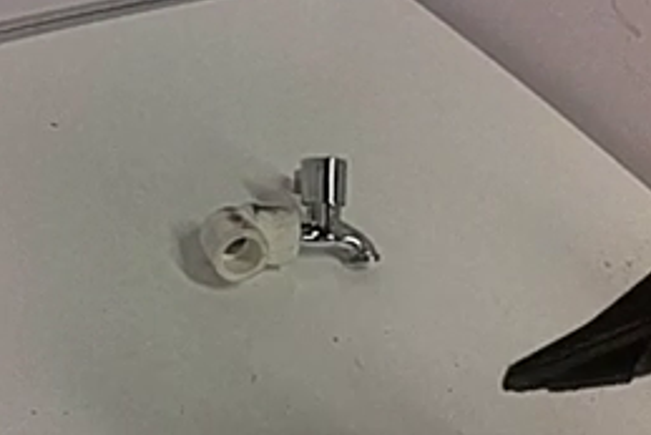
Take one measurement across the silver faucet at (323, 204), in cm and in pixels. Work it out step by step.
True span ≈ 7.2 cm
Edge pixels: (307, 160), (344, 262)
Span in the image = √((344 − 307)² + (262 − 160)²) = 109 px
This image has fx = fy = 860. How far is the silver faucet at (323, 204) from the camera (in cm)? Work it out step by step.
Depth = focal length × true span ÷ span in the image = 860 × 7.2 ÷ 109 = 56.8 cm
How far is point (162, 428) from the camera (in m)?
0.422
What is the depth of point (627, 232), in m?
0.702
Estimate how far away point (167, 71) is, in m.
0.636
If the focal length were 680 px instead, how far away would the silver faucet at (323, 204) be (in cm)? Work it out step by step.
Depth = focal length × true span ÷ span in the image = 680 × 7.2 ÷ 109 = 44.9 cm
